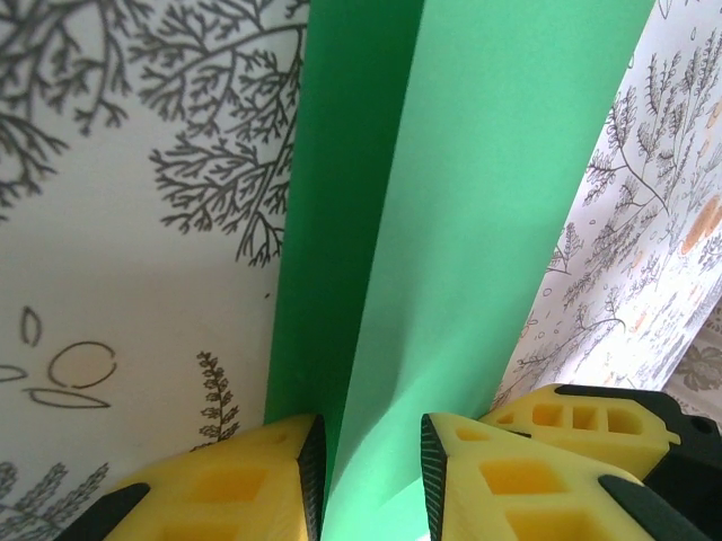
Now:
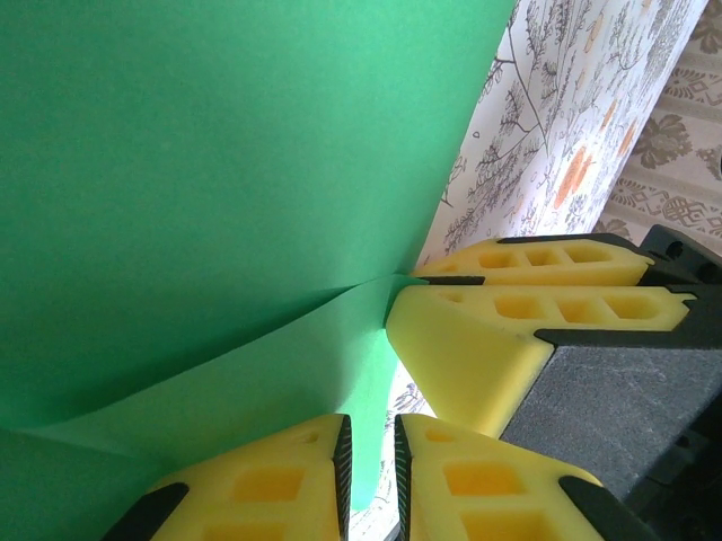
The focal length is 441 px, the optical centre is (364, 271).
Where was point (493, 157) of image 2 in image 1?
[609, 232]
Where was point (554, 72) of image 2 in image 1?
[670, 156]
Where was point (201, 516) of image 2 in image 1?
on the gripper
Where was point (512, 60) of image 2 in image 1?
[625, 165]
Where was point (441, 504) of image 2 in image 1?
on the gripper
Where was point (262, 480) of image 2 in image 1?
on the gripper
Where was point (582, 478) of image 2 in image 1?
on the gripper
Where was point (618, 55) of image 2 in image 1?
out of view
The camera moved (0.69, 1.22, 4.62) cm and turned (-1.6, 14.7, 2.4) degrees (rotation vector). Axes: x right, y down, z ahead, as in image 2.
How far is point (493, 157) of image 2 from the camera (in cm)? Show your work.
Match in image 1: (609, 232)
Lens distortion: small
Corrected for the turn = (609, 232) rotated by (1.6, -14.7, -2.4) degrees = (476, 217)
Parallax in y = 217 - 157 = 60 px
Pixels from centre = 217 - 271 = -54 px
Depth = (focal length * move down - pixels from centre * move ahead) / parallax = (441 * 1.22 - (-54) * 4.62) / 60 = (538.02 - (-249.48)) / 60 = 787.5 / 60 = 13.1 cm
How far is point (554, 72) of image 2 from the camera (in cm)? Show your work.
Match in image 1: (670, 156)
Lens distortion: small
Corrected for the turn = (670, 156) rotated by (1.6, -14.7, -2.4) degrees = (522, 149)
Parallax in y = 149 - 72 = 77 px
Pixels from centre = 149 - 271 = -122 px
Depth = (focal length * move down - pixels from centre * move ahead) / parallax = (441 * 1.22 - (-122) * 4.62) / 77 = (538.02 - (-563.64)) / 77 = 1101.66 / 77 = 14.3 cm
